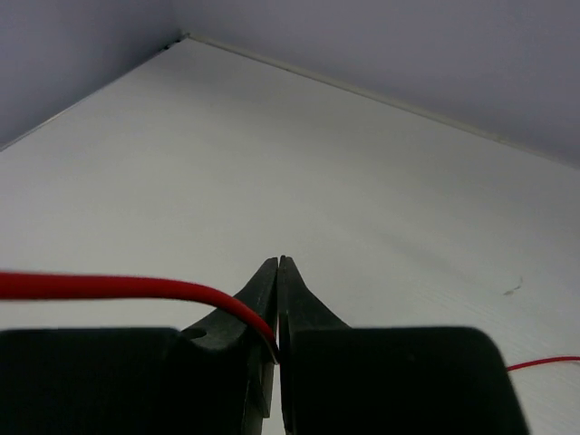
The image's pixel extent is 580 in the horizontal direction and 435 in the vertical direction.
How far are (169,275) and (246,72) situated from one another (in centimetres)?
37.4

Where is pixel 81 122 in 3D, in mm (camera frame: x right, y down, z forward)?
(-319, -147, 537)

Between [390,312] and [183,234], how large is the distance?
225 millimetres

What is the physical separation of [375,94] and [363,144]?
108 millimetres

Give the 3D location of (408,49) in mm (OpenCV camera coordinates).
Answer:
(143, -209, 436)

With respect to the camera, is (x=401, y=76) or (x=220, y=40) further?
(x=220, y=40)

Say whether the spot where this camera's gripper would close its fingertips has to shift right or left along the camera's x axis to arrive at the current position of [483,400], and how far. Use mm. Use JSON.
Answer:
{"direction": "right", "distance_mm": 21}

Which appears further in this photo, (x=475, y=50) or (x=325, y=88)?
(x=325, y=88)

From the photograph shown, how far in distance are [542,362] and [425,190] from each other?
0.190m

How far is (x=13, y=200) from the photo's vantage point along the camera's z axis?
1.460 ft

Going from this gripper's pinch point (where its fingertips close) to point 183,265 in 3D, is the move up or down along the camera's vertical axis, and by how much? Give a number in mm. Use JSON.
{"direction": "down", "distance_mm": 27}

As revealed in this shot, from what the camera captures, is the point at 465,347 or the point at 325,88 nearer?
the point at 465,347

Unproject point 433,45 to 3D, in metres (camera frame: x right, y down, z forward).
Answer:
(0.166, -0.204, 0.415)

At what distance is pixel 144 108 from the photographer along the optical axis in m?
0.543

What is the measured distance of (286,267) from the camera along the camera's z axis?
132mm

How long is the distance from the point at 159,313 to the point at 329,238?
0.177 metres

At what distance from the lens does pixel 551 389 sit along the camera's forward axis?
261 mm

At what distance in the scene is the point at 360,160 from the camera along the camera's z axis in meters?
0.429

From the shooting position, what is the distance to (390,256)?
13.55 inches

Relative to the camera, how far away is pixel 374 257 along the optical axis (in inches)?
13.59

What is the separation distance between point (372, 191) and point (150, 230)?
0.817 ft

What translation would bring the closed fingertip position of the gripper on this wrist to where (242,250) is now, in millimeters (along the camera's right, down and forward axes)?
(-45, 12, 217)

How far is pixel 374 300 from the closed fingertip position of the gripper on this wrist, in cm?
19.4

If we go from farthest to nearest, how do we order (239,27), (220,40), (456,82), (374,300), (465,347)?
(220,40), (239,27), (456,82), (374,300), (465,347)

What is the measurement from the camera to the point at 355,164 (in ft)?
1.396

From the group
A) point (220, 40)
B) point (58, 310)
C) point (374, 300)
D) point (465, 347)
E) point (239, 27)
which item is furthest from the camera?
point (220, 40)

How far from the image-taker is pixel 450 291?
31.7 cm
